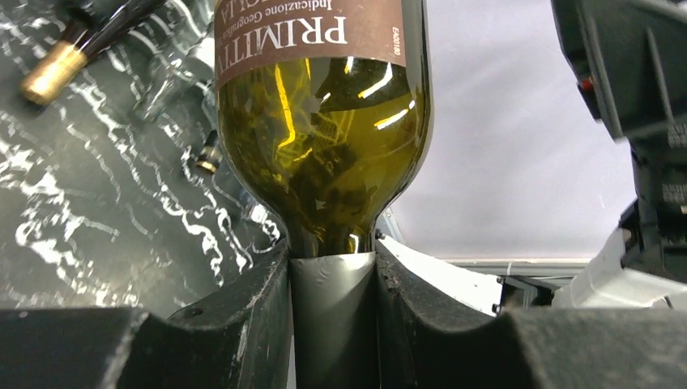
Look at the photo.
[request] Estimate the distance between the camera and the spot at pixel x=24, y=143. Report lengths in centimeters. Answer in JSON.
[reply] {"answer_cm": 35.9}
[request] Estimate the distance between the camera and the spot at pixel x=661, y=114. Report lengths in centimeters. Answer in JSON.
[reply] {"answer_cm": 18.3}
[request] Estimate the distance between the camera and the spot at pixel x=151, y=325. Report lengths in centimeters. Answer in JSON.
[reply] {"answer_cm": 3.7}
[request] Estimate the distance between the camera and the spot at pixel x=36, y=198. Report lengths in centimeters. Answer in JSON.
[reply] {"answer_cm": 36.1}
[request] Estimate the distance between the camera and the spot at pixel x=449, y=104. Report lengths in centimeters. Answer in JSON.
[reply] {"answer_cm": 65.1}
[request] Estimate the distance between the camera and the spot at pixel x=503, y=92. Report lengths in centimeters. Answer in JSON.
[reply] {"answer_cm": 59.3}
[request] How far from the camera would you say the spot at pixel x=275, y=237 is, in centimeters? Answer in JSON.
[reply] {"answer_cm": 59.0}
